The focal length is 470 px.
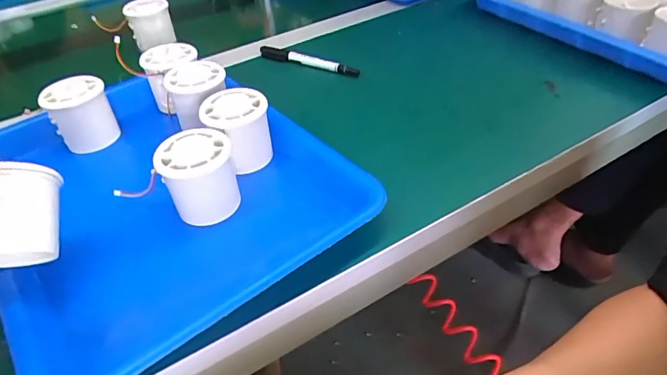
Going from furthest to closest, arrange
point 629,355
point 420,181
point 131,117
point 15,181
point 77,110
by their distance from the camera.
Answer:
point 420,181, point 131,117, point 77,110, point 629,355, point 15,181

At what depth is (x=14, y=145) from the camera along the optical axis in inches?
17.39

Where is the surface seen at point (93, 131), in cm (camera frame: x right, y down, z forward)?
(-22.9, -5.3, 44.4)

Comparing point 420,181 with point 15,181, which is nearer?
point 15,181

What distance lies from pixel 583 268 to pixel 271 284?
3.393 feet

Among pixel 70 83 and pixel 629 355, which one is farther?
pixel 70 83

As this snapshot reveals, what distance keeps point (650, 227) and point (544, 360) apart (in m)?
0.936

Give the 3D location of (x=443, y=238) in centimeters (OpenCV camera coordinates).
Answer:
(8.7, 4.1, 37.0)

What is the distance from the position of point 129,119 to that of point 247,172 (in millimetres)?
164

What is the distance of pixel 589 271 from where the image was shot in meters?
1.100

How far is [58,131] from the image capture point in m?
0.444

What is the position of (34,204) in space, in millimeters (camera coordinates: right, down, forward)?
(-190, 11, 295)

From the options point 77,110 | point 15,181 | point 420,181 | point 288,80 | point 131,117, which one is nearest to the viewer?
point 15,181

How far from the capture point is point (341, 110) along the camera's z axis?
616mm

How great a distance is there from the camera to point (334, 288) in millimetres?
326

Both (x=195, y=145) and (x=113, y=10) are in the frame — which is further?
(x=113, y=10)

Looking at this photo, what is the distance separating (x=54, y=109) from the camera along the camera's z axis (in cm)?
42.0

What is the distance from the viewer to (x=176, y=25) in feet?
2.335

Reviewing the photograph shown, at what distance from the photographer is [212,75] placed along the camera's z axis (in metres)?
0.435

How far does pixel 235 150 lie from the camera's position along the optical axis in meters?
0.389

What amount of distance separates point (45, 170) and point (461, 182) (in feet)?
1.701

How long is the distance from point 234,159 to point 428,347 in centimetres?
83.9

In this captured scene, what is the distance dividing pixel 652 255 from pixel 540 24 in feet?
2.627
